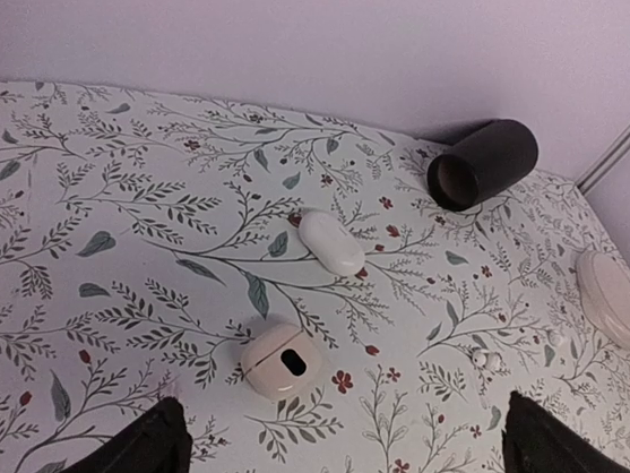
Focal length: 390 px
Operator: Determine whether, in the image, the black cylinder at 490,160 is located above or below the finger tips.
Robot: above
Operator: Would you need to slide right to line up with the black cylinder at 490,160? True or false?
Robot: true
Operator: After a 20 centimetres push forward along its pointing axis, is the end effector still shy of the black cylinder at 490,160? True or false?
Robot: true
